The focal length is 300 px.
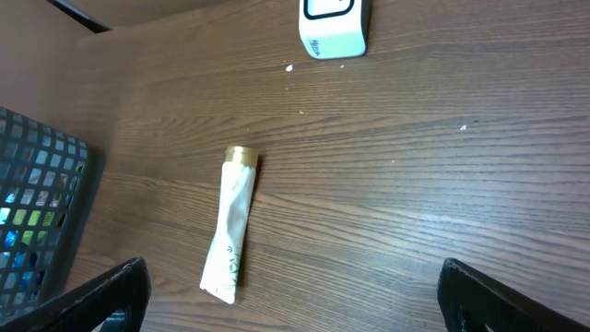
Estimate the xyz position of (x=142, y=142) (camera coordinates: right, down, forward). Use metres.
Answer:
(-0.305, -0.045, 0.606)

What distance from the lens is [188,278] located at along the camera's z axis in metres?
0.464

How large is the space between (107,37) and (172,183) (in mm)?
542

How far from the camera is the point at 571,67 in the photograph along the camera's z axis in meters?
0.315

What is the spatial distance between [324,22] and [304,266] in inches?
12.73

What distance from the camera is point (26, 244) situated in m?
0.534

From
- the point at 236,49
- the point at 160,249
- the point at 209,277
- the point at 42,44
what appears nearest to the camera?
the point at 209,277

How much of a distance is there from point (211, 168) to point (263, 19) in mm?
286

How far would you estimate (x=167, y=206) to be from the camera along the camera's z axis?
0.527 metres

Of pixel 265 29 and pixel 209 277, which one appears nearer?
pixel 209 277

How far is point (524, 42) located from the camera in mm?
341

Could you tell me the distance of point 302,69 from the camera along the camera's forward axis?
0.473m

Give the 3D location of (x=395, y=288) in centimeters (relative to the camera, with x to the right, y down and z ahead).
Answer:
(11.6, 13.8, 33.3)

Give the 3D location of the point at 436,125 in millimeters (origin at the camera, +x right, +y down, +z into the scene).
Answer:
(174, -47, 360)

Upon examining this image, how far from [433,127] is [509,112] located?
0.078 m

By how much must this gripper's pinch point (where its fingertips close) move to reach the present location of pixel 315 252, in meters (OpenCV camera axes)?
(0.030, 0.078, 0.291)

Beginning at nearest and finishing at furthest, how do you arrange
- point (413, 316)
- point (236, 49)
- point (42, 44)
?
point (413, 316)
point (236, 49)
point (42, 44)

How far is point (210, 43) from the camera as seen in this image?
1.948ft

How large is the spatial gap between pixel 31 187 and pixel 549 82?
0.785 metres

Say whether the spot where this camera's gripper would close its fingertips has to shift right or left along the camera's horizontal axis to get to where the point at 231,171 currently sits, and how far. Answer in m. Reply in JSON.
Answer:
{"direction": "left", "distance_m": 0.085}

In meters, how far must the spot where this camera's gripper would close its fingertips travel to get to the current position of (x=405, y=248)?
0.284

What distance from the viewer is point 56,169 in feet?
1.850

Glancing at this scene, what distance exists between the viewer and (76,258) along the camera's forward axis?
0.604 m

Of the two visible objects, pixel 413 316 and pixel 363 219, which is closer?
pixel 413 316

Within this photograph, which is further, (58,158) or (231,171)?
(58,158)

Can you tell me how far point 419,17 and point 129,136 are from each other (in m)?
0.585

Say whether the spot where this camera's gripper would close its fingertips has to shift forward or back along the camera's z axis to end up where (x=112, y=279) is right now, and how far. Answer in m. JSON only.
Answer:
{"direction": "back", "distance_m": 0.017}
